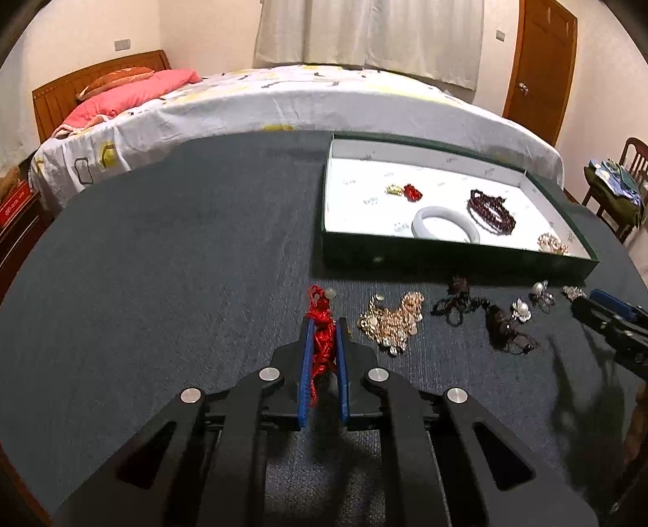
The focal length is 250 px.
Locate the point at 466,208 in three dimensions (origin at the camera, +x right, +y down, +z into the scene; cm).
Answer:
(16.7, -6.5, 25.9)

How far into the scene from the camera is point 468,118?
45.8 centimetres

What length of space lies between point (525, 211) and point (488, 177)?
0.08 metres

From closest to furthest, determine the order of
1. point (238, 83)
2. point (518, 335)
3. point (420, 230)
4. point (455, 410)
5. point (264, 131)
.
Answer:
point (455, 410) < point (518, 335) < point (420, 230) < point (264, 131) < point (238, 83)

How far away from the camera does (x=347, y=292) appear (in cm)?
17.7

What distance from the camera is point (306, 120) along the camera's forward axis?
19.54 inches

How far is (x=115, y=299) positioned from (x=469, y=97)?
235.5 centimetres

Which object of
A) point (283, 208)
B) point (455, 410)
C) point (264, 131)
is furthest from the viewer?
point (264, 131)

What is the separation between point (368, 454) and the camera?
0.10 m

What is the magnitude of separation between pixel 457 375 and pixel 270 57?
2038 mm

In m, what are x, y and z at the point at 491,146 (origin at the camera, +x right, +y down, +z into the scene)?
(0.419, -0.293, 0.485)

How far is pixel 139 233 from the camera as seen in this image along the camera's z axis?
0.712 ft

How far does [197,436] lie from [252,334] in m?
0.10

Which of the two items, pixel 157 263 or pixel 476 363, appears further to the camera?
pixel 157 263

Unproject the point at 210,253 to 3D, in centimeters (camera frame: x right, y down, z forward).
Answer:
(-9.5, -0.9, 19.9)

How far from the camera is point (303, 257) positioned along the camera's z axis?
7.81 inches

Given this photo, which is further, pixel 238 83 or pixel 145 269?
pixel 238 83

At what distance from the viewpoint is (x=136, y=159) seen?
1.725 ft

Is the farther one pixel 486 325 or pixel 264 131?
pixel 264 131

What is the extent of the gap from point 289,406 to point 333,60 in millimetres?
1968

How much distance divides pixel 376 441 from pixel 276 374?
80 millimetres

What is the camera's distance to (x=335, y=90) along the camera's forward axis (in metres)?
0.47

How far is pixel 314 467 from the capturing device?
0.10 m
